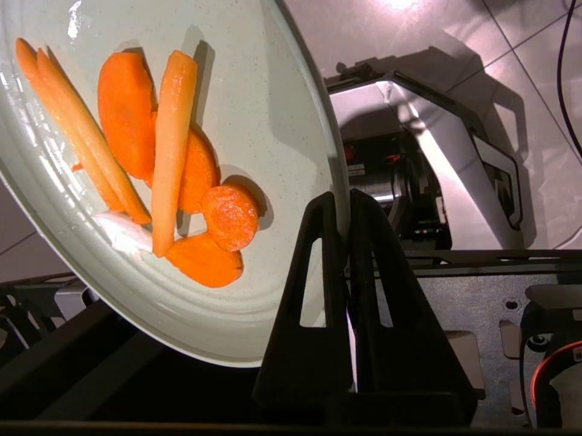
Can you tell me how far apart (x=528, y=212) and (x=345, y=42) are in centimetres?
69.4

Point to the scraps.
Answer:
[163, 182]

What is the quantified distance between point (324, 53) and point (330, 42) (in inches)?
1.26

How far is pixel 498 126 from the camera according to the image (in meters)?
0.989

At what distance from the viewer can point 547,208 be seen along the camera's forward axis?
1054mm

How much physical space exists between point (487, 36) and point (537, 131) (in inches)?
10.89

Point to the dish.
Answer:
[260, 103]

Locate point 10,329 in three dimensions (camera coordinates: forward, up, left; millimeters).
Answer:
(657, -182, 457)

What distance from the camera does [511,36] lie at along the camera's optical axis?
2.858ft

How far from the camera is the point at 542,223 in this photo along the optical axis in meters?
1.082

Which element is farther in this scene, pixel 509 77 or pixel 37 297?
pixel 509 77

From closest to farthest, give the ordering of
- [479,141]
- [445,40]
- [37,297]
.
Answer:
1. [37,297]
2. [479,141]
3. [445,40]

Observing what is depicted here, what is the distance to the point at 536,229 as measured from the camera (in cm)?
110.0

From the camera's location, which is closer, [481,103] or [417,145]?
[417,145]

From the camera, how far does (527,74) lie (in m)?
0.899

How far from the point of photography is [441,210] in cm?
85.5

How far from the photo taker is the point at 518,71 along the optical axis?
90.4 centimetres

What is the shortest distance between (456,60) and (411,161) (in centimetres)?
33.5

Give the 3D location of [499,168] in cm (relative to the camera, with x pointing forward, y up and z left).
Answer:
(81.1, 10.7, -44.7)
